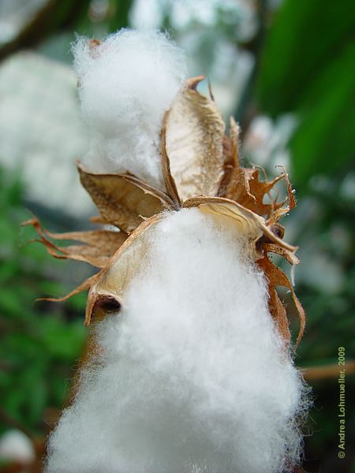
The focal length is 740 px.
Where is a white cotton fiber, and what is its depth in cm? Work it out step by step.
Location: (128, 99)
Edges: (123, 172), (131, 30)
Size in pixels = sqrt((131 - 123)^2 + (172 - 30)^2) = 142 px
Physical size: about 4.3 cm
Distance from the camera = focal length * physical size / size in pixels = 740 * 4.3 / 142 = 22.4 cm
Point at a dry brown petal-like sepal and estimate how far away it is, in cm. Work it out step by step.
Location: (192, 144)
Edges: (192, 196), (193, 78)
Size in pixels = sqrt((193 - 192)^2 + (196 - 78)^2) = 118 px
Physical size: about 3.6 cm
Distance from the camera = focal length * physical size / size in pixels = 740 * 3.6 / 118 = 22.6 cm
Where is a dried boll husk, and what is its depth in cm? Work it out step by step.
Location: (186, 188)
Edges: (42, 242), (285, 178)
Size in pixels = sqrt((285 - 42)^2 + (242 - 178)^2) = 251 px
Physical size: about 7.6 cm
Distance from the camera = focal length * physical size / size in pixels = 740 * 7.6 / 251 = 22.4 cm
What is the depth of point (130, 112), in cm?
21.8
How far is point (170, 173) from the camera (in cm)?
22.0
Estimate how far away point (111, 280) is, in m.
0.195
